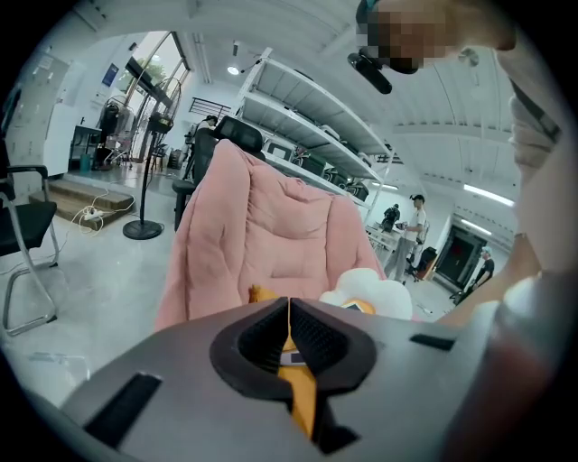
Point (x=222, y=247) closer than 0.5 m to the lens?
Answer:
yes
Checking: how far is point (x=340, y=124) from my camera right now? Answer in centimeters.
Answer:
~144.7 cm
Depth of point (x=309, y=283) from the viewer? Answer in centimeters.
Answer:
~49.5 cm
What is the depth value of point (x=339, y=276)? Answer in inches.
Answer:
~20.2 in
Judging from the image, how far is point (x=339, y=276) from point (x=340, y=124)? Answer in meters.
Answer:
~1.874 m
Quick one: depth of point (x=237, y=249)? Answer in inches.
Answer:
~12.7 in
